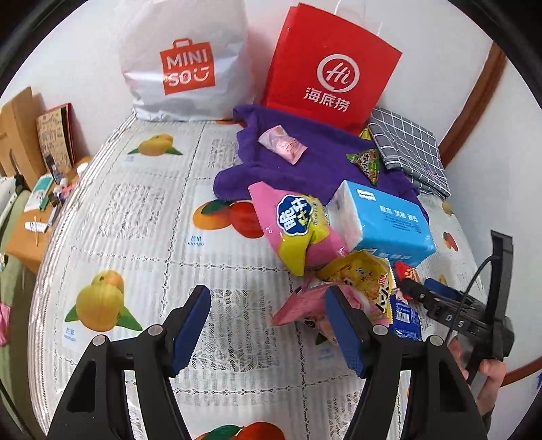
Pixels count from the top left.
What is the distance between the camera and the pink snack pouch at column 305, row 305?
[1] 0.03 metres
[2] 0.16 metres
[3] 0.07 metres
[4] 0.34 metres
Answer: [2]
Is it the point at column 110, row 143 or the point at column 257, row 210 that's closer to the camera?
[1] the point at column 257, row 210
[2] the point at column 110, row 143
Answer: [1]
In this photo, does the point at column 336, row 71 lie less than 0.12 metres from the point the shot was taken from?
[1] Yes
[2] No
Answer: [2]
0.2 metres — is the point at column 129, row 93 closer than that to the camera?
[1] No
[2] Yes
Answer: [1]
At what distance from the camera does the point at column 434, row 182 appear?
[1] 0.19 metres
[2] 0.41 metres
Answer: [2]
Pick the farther one: the point at column 262, row 102 or the point at column 343, row 308.
[1] the point at column 343, row 308
[2] the point at column 262, row 102
Answer: [2]
